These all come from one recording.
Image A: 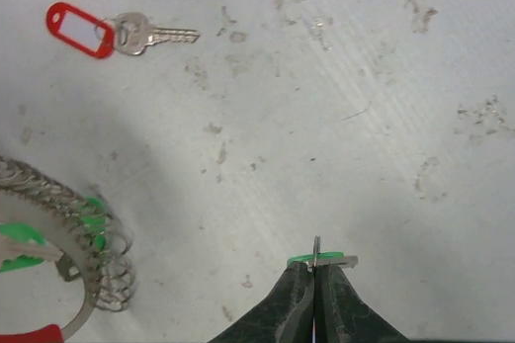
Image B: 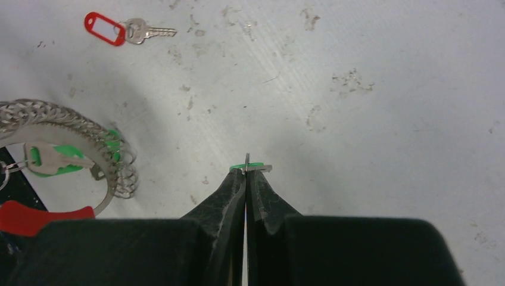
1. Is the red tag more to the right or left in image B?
left
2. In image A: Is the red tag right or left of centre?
left
